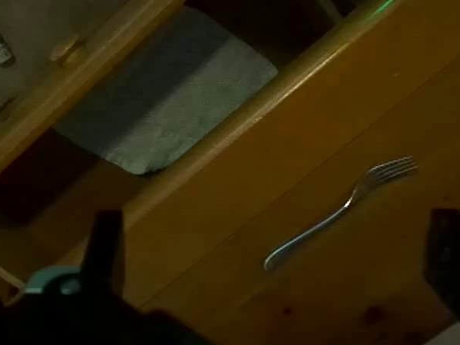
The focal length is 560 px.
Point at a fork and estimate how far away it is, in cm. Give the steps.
Position in the image: (328, 216)
Edges: (265, 259), (411, 156)
Size in pixels = sqrt((411 - 265)^2 + (259 - 156)^2) = 179 px
Physical size: about 17.3 cm
Depth = focal length * physical size / size in pixels = 560 * 17.3 / 179 = 54.1 cm
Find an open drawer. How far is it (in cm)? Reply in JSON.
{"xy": [101, 66], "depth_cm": 56.4}
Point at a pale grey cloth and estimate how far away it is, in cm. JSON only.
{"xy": [183, 85], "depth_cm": 73.5}
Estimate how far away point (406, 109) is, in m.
0.513
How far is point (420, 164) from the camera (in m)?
0.546
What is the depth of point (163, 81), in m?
0.728
